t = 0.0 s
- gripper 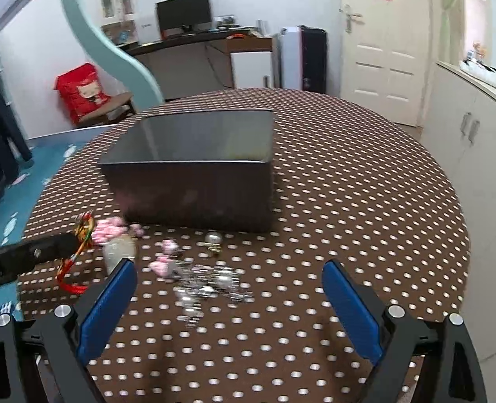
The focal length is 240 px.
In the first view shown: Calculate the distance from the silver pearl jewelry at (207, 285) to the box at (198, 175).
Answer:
They're about 78 mm apart.
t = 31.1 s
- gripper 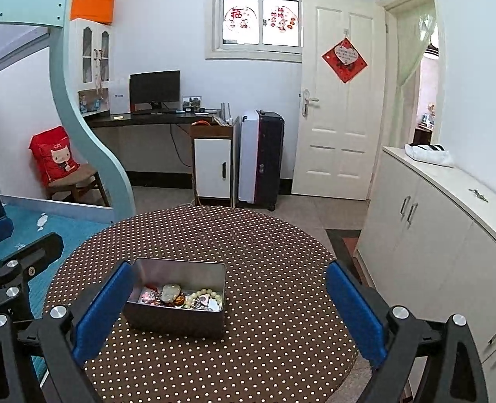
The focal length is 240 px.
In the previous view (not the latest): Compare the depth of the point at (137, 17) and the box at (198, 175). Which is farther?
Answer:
The point at (137, 17) is further away.
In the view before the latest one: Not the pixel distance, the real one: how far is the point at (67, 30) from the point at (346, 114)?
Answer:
Around 2125 mm.
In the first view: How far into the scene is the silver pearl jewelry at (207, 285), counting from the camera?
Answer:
The camera is 162 mm from the silver pearl jewelry at (207, 285).
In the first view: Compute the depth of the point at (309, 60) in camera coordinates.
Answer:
Roughly 1442 mm.
